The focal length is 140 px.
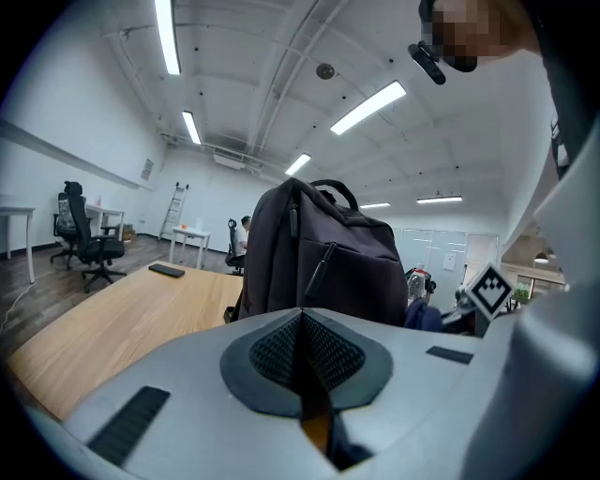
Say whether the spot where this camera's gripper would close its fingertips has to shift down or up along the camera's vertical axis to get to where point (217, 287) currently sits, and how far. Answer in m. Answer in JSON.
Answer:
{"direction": "down", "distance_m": 0.166}

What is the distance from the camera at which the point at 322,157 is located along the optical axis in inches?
159.27

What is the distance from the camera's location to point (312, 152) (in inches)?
151.26

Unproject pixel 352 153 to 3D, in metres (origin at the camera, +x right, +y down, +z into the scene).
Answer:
(1.422, -2.411, 3.457)

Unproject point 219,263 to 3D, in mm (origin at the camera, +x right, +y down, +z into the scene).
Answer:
(-1990, 590, 3200)

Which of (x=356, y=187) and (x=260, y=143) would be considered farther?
(x=356, y=187)

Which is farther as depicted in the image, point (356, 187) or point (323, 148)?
point (356, 187)

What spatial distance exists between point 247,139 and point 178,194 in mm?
2719

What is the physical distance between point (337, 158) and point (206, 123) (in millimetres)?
3804

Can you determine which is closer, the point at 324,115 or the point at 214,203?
the point at 324,115

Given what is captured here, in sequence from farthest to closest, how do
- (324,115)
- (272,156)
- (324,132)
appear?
(272,156), (324,132), (324,115)

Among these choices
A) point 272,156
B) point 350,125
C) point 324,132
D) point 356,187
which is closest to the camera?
point 350,125

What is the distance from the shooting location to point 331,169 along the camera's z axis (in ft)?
14.99

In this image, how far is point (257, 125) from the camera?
2664 millimetres

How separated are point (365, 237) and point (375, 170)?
4764mm

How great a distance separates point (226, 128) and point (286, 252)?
14.639ft

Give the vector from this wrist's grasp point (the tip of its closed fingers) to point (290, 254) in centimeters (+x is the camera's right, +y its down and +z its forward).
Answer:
(-2.0, -3.7, 4.6)

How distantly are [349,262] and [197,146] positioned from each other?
571.9cm

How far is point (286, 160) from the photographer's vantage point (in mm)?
4361

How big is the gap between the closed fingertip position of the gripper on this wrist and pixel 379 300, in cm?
12.6

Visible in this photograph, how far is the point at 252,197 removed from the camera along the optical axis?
4.49m

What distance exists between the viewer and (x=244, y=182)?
14.233ft

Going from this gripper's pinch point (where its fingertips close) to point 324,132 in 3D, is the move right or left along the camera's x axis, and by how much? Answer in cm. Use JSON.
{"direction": "right", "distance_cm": 57.3}

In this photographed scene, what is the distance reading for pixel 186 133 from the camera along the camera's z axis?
2778mm

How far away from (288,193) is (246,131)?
4244mm

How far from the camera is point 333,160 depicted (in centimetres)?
403.4

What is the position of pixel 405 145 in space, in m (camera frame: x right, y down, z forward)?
(2.436, -2.198, 2.494)
